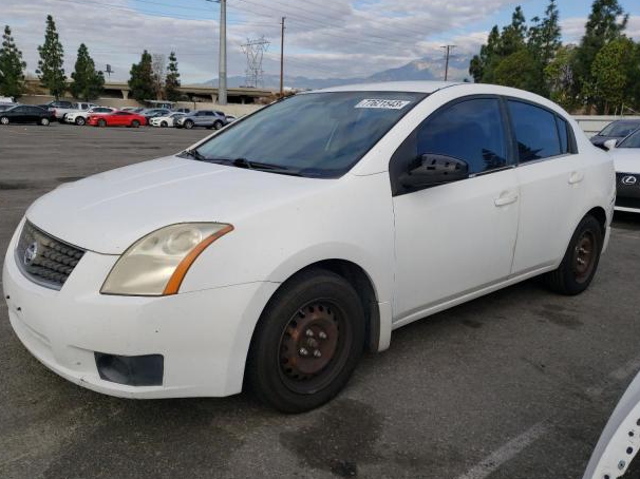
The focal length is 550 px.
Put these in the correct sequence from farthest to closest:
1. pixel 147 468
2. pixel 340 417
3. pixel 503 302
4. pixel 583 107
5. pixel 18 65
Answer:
pixel 18 65 → pixel 583 107 → pixel 503 302 → pixel 340 417 → pixel 147 468

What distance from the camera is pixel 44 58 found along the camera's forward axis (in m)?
68.9

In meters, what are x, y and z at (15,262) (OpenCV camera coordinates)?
(-1.53, 0.11, 2.77)

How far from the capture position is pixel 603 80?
1575 inches

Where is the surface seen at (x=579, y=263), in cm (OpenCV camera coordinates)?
(217, 20, 466)

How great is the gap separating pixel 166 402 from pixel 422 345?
5.43 feet

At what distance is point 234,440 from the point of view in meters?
2.53

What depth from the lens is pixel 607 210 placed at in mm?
4759

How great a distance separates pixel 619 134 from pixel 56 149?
16.0 meters

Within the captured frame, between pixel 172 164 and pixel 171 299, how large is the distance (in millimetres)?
1442

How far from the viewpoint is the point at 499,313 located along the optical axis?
13.9 feet

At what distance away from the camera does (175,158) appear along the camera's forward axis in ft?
12.1

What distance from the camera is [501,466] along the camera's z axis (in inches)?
94.7

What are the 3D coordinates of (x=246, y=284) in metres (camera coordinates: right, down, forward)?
(-0.31, 0.19, 2.37)

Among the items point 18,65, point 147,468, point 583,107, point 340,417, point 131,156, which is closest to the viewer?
point 147,468

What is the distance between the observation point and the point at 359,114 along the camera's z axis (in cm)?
335

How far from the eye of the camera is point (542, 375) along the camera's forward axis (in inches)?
129

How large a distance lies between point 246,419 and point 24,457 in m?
0.96

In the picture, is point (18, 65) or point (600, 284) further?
point (18, 65)

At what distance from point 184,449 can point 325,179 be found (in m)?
1.43

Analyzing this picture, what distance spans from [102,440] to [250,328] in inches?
33.3

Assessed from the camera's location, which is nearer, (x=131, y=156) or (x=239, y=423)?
(x=239, y=423)
